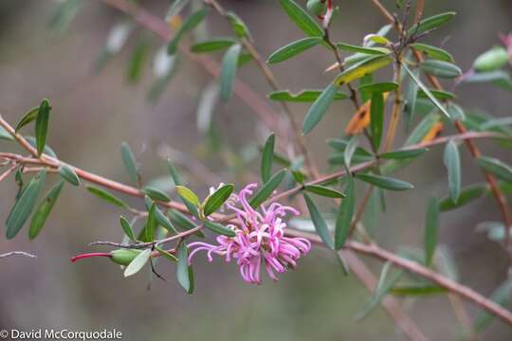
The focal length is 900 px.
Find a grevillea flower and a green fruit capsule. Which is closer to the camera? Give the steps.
Grevillea flower: at (257, 241), depth ≈ 22.6 cm
Green fruit capsule: at (491, 60), depth ≈ 29.7 cm
Depths: 22.6 < 29.7
Closer: grevillea flower
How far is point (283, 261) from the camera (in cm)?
23.3
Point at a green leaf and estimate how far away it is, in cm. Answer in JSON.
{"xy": [302, 96], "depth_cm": 26.5}
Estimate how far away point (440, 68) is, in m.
0.26
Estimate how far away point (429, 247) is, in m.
0.32
